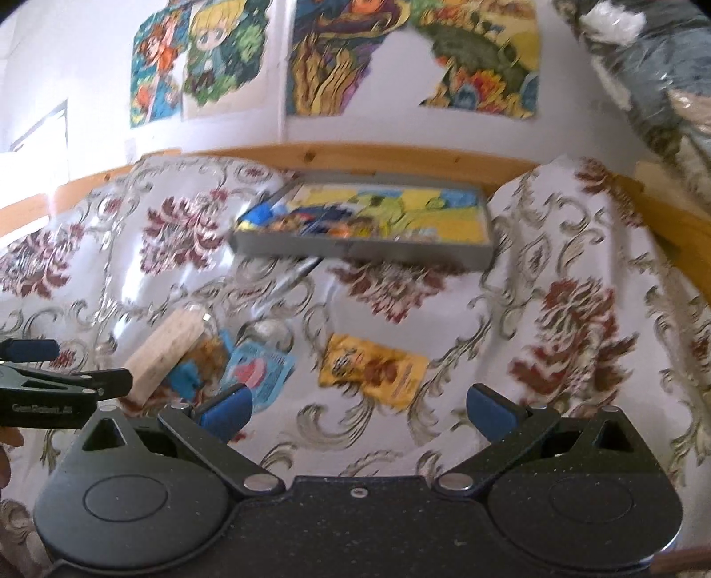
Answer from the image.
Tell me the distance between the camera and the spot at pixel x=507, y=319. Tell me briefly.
Depth: 33.6 cm.
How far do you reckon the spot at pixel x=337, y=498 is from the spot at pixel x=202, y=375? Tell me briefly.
Looks like 30.7 cm.
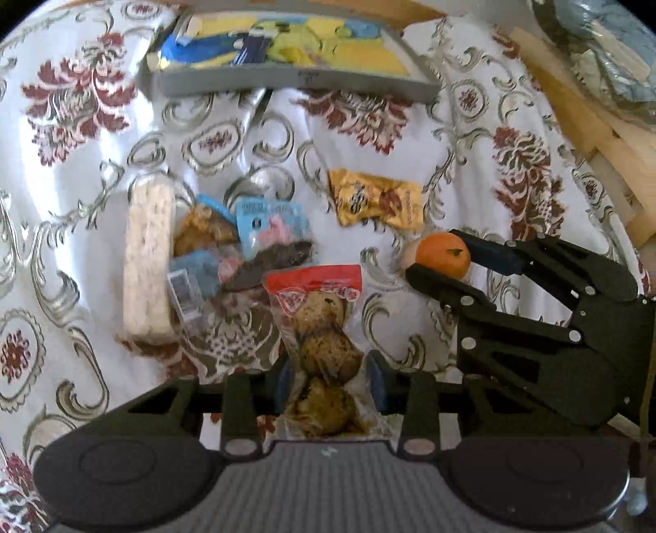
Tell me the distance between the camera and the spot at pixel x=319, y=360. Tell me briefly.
Depth: 14.2 cm.
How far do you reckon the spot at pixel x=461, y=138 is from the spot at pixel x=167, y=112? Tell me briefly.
Looks like 37.9 cm.
